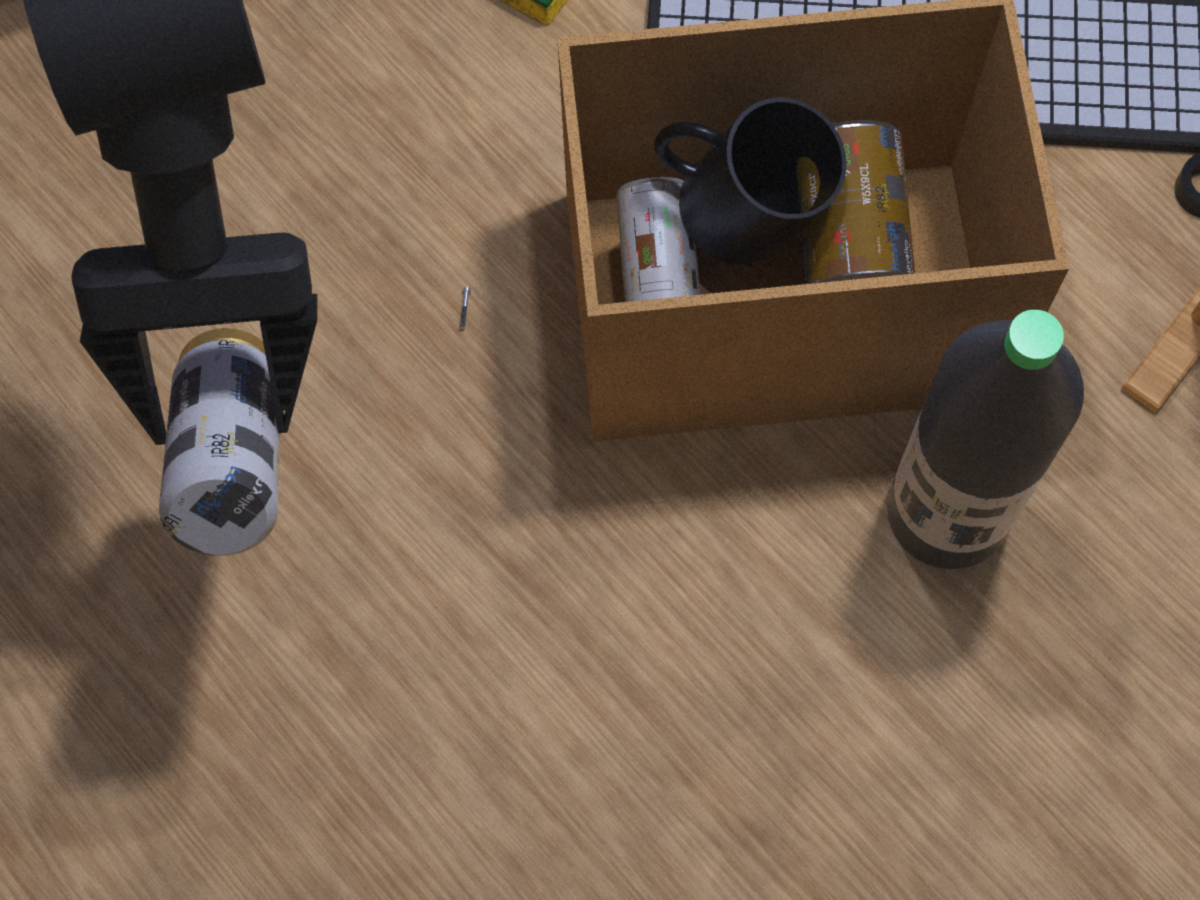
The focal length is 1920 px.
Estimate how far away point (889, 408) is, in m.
1.389
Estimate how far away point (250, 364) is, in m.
1.176
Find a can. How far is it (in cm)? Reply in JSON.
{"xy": [859, 209], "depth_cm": 128.4}
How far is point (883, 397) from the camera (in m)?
1.367
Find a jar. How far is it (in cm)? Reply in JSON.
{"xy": [220, 446], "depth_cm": 110.1}
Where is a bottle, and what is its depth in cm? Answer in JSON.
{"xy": [984, 439], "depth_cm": 113.3}
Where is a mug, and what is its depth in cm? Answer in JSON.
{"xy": [761, 174], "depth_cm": 135.5}
